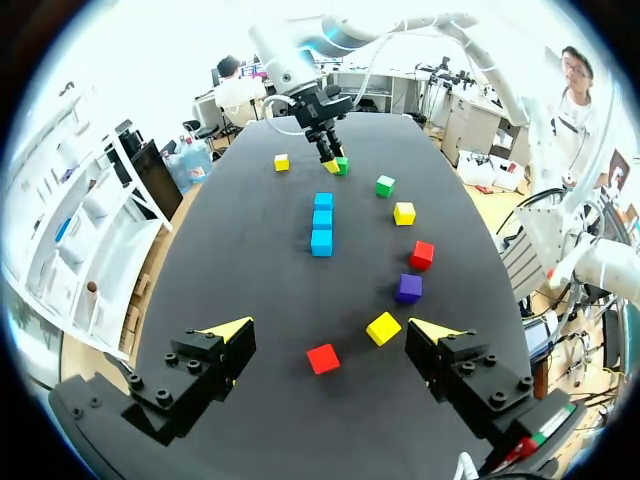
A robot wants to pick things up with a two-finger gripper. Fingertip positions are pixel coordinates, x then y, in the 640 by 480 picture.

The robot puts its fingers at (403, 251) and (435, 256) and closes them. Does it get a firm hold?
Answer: Yes

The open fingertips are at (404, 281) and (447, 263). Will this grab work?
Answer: No

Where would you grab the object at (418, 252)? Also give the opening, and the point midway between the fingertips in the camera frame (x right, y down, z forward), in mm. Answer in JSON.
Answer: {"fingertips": [[404, 253], [434, 263]], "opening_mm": 53, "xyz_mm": [144, 22, 317]}

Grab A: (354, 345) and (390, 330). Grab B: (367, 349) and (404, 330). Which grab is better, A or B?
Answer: B

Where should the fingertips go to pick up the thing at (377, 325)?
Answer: [[376, 303], [381, 362]]

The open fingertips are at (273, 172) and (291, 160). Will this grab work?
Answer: Yes

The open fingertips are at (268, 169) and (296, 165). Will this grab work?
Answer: Yes

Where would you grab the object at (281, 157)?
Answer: [[272, 167], [293, 164]]

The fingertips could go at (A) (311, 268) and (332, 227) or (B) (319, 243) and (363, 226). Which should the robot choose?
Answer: A

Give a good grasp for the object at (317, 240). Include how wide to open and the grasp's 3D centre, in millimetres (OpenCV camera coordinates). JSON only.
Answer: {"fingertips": [[306, 247], [339, 246]], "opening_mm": 52, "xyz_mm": [-11, 4, 338]}

